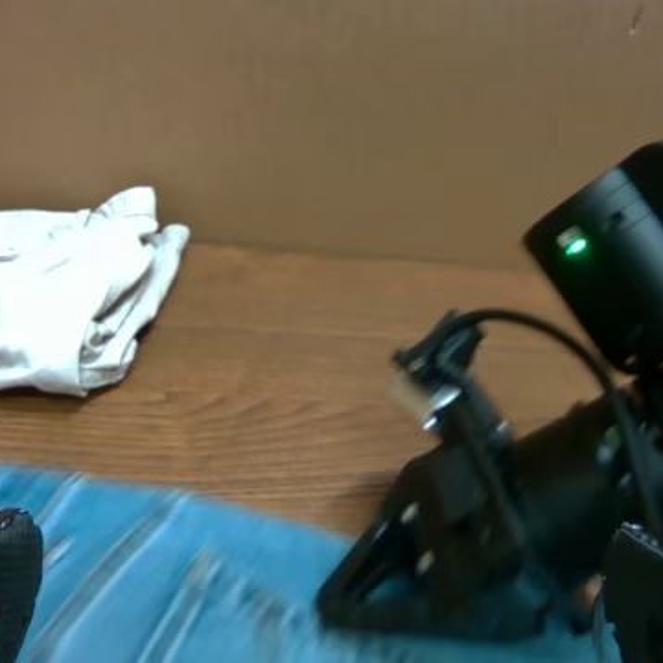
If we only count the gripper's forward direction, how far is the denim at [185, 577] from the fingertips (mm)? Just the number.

126

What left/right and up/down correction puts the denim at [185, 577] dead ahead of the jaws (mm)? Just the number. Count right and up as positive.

-65, -149

